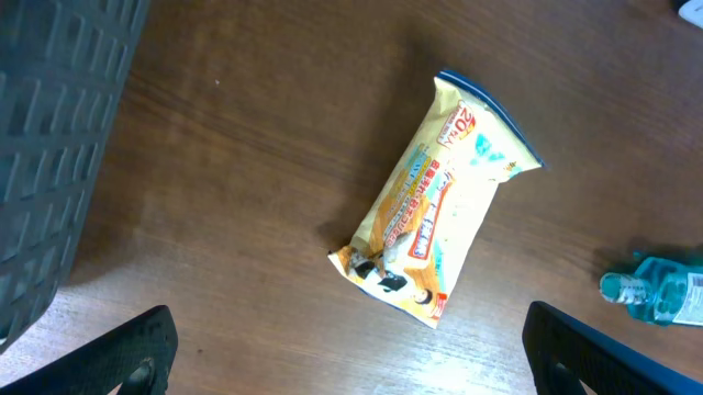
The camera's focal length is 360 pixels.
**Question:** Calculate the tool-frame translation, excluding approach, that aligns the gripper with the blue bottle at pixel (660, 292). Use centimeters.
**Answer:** right by 32.1, down by 17.8

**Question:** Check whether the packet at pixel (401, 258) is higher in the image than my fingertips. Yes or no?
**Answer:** yes

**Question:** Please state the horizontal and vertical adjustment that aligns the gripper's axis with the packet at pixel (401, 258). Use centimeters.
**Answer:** right by 4.0, down by 10.3

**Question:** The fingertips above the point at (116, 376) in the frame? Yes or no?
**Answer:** yes

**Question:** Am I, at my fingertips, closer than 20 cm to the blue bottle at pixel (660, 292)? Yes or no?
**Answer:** no

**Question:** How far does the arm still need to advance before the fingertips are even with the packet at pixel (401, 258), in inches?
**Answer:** 6.8

